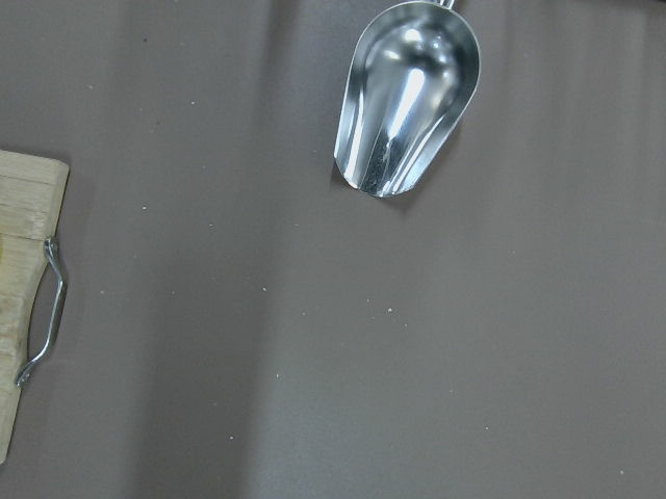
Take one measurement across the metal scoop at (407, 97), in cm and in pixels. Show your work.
True size ≈ 9.4 cm
Opposite edges: (347, 82), (464, 111)
Size in pixels = √((464 − 347)² + (111 − 82)²) = 121 px
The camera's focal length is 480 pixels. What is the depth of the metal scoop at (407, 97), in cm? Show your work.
Depth = focal length × true size ÷ size in pixels = 480 × 9.4 ÷ 121 = 37.3 cm
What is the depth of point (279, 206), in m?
0.394
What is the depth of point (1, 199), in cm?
37.2
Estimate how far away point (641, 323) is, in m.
0.392
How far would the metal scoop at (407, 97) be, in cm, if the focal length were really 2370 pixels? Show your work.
Depth = focal length × true size ÷ size in pixels = 2370 × 9.4 ÷ 121 = 184.1 cm
